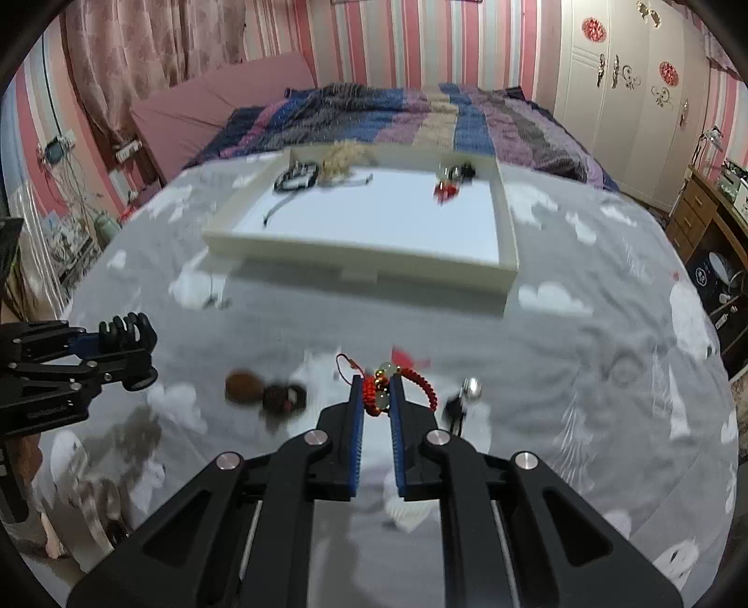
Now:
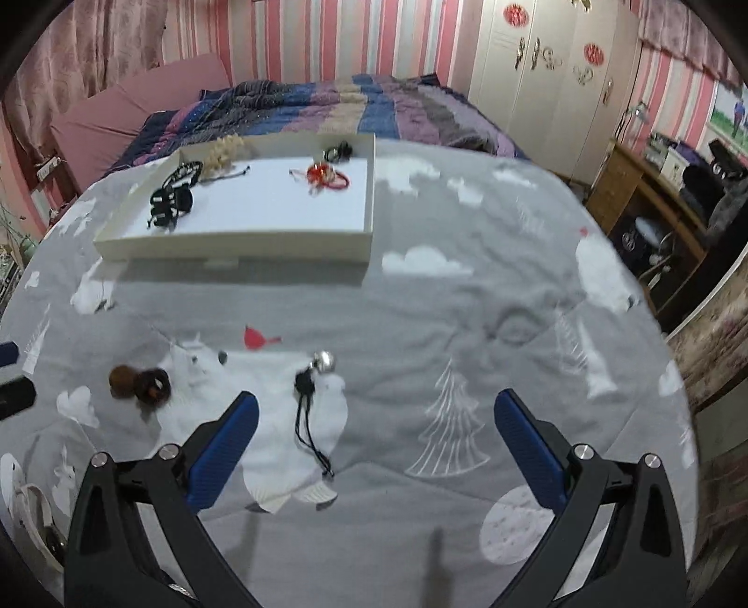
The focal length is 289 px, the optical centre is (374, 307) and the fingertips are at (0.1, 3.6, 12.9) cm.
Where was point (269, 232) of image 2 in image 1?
[420, 254]
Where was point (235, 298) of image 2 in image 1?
[376, 315]
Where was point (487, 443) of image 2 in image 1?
[595, 471]
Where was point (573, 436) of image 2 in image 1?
[653, 472]
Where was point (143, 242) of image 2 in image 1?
[265, 242]
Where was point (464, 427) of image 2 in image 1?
[580, 457]
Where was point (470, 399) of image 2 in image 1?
[587, 432]
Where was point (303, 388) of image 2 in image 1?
[456, 414]
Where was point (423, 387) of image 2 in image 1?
[552, 419]
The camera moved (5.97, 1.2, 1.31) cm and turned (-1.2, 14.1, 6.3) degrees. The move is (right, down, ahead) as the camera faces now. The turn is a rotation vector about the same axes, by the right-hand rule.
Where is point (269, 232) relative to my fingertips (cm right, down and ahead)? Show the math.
In image 1: (420, 254)
Lens distortion: too large to triangulate
Depth by eye ≈ 21.5 cm
Right of the camera ≈ -8.5 cm
Down from the camera ≈ -6.0 cm
Offset = (right, down, depth) - fingertips = (-8.5, -6.0, 21.5) - (0.1, 3.6, 12.9) = (-8.6, -9.6, 8.6) cm
Would the fingertips close on that exact spot? no
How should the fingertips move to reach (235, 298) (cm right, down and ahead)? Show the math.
In image 1: (376, 315)
Lens distortion: too large to triangulate
Depth by eye ≈ 21.5 cm
Right of the camera ≈ -11.3 cm
Down from the camera ≈ -0.8 cm
Offset = (right, down, depth) - fingertips = (-11.3, -0.8, 21.5) - (0.1, 3.6, 12.9) = (-11.4, -4.4, 8.6) cm
Would the fingertips close on that exact spot? no
